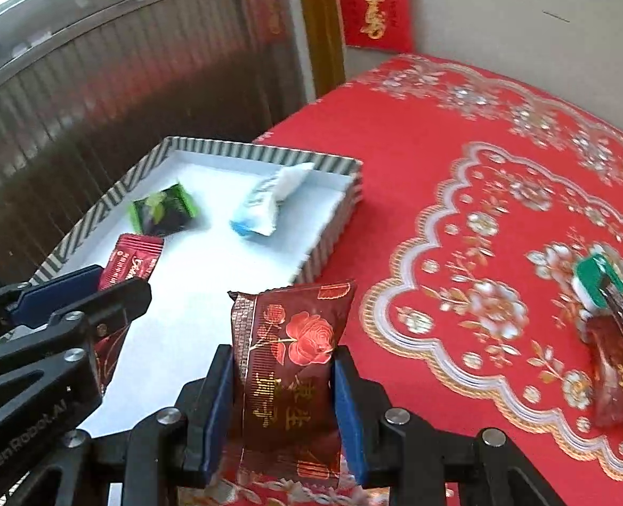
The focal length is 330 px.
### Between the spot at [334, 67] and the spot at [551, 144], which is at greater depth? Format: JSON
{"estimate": "spot at [334, 67]"}

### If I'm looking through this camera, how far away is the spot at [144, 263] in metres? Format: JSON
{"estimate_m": 0.145}

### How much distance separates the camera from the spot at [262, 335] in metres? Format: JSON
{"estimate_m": 0.110}

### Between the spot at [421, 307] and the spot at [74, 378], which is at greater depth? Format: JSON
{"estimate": "spot at [421, 307]"}

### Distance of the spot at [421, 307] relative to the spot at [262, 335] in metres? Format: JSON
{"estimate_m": 0.135}

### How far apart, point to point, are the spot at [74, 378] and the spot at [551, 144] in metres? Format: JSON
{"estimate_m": 0.493}

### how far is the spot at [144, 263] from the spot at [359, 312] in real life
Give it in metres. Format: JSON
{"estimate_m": 0.136}

